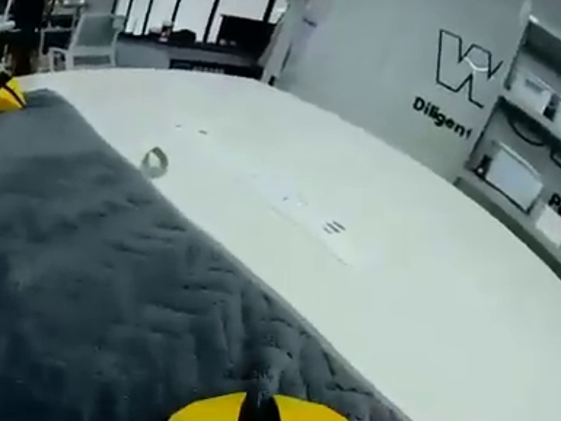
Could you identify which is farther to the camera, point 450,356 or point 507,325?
point 507,325

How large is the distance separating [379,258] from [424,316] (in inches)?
2.61

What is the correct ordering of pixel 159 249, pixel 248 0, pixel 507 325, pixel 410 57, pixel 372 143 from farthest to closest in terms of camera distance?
pixel 248 0
pixel 410 57
pixel 372 143
pixel 507 325
pixel 159 249

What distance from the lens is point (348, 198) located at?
13.64 inches

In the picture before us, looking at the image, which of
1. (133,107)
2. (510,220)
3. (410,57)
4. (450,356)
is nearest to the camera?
(450,356)

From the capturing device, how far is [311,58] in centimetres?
247.3

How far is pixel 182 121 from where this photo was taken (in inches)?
15.67

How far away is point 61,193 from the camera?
0.167 m

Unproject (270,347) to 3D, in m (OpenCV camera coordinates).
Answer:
(-0.004, 0.061, 0.129)

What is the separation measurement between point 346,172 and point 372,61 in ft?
7.513

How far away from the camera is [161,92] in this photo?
516 millimetres

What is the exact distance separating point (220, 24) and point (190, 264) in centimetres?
422.6

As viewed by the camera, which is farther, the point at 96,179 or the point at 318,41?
the point at 318,41

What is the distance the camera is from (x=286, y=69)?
2.585 metres

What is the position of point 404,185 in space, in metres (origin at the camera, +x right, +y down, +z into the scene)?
(0.209, -0.046, 0.492)

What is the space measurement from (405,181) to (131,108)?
0.463m

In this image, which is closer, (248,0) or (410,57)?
(410,57)

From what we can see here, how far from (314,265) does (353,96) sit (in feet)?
8.206

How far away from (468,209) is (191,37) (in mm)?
2514

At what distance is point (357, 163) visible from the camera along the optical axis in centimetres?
49.0

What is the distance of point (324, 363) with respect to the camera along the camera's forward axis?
132 millimetres

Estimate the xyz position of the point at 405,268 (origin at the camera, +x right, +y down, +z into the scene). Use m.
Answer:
(0.114, 0.049, 0.260)

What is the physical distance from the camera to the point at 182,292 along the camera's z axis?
139 millimetres
